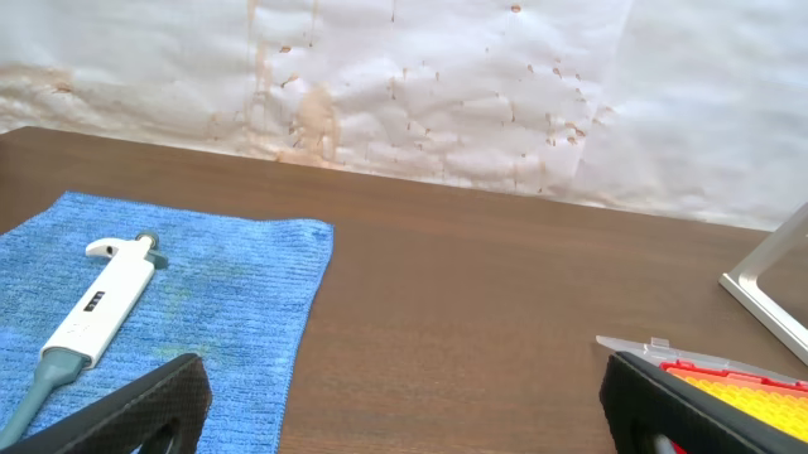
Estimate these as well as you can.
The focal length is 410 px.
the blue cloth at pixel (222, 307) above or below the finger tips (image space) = above
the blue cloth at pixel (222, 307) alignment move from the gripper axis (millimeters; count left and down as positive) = [+155, +134]
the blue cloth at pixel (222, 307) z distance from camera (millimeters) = 335
